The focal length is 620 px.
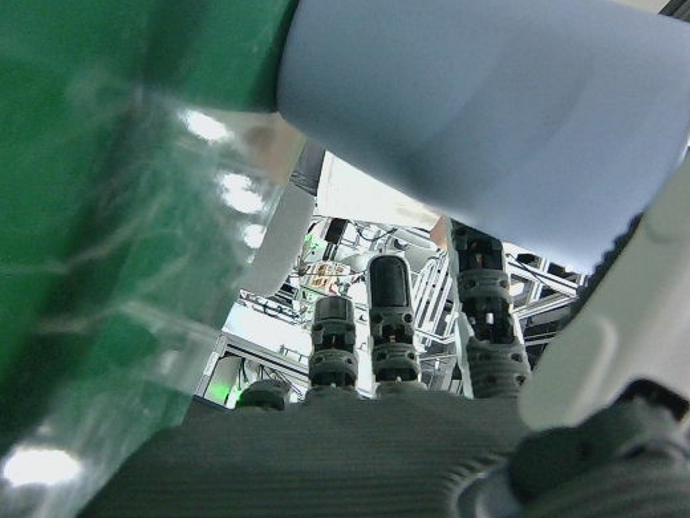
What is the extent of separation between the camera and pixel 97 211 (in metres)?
0.087

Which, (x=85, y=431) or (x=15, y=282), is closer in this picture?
(x=15, y=282)

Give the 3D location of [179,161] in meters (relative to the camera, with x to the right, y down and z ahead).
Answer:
(-0.031, -0.018, 0.115)

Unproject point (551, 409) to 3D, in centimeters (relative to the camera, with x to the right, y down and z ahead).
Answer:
(2.6, 1.9, 7.7)

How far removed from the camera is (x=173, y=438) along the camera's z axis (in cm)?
9.0

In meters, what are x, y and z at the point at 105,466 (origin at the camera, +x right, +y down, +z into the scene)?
(-0.059, 0.051, 0.154)

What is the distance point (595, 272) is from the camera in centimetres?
8.4

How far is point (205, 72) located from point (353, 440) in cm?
6.7

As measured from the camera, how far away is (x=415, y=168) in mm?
164

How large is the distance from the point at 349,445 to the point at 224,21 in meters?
0.074

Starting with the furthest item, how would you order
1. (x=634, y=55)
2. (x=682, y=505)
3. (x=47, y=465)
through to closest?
(x=634, y=55)
(x=47, y=465)
(x=682, y=505)

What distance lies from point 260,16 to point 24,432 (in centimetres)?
9.1

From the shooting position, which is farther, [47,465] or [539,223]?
[539,223]

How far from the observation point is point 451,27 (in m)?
0.146

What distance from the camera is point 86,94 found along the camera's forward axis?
0.071 meters

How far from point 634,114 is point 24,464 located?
136 millimetres

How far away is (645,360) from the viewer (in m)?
0.072

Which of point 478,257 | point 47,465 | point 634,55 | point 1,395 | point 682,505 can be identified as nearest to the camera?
point 682,505

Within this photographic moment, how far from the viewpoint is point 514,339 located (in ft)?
0.547

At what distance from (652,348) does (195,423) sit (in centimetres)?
6.4

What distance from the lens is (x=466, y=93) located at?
0.145 meters

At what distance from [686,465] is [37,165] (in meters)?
0.076
